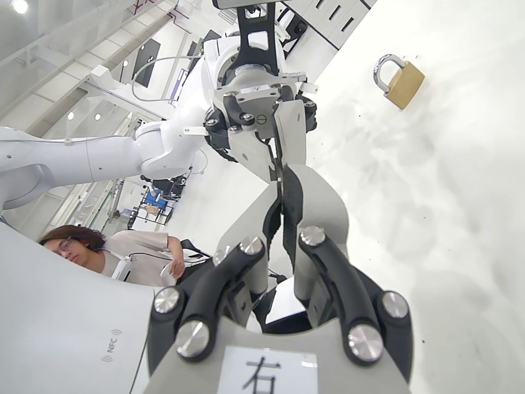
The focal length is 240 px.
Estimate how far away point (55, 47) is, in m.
3.40
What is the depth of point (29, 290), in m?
0.27
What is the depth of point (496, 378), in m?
0.13
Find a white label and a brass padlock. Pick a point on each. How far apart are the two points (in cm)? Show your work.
White label: pixel (257, 378), depth ~ 5.2 cm
Brass padlock: pixel (407, 80), depth ~ 26.2 cm
Gap across the image ~ 22.6 cm
Depth gap = 26.2 - 5.2 = 21.0 cm
Distance = sqrt(gap across the image**2 + depth gap**2) = sqrt(22.6**2 + 21.0**2) = 30.9 cm
